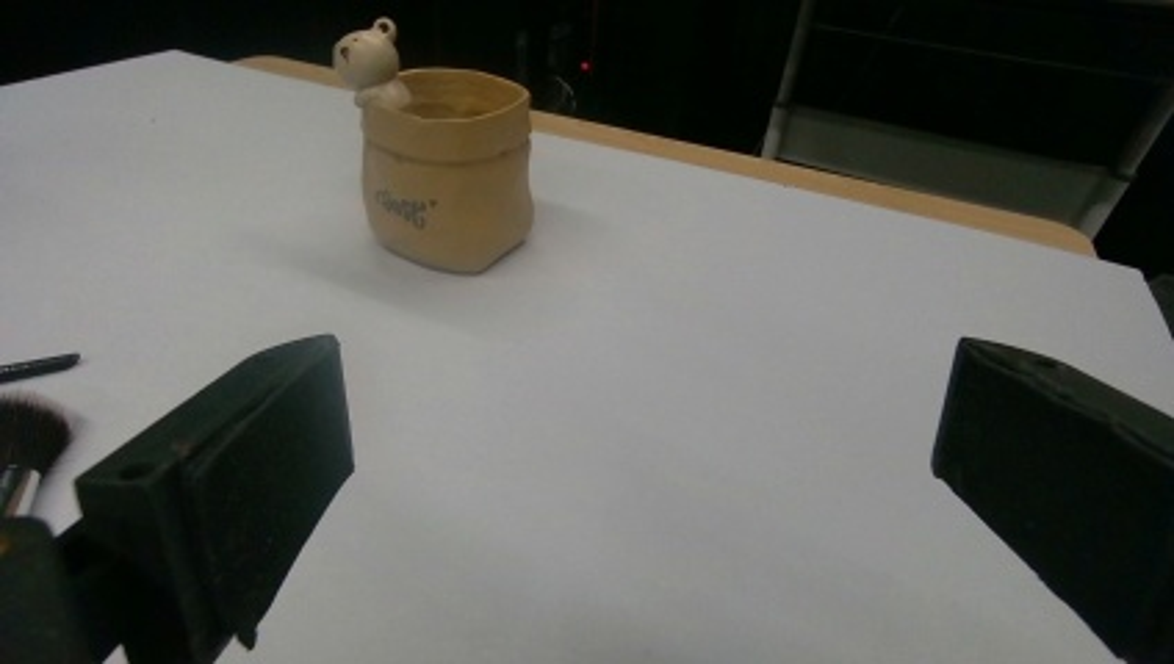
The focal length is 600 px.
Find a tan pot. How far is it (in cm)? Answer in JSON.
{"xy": [447, 145], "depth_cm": 25.1}
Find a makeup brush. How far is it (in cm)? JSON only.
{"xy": [34, 427], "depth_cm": 19.2}
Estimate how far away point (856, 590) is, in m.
0.171
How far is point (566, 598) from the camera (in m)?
0.166
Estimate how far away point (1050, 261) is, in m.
0.325
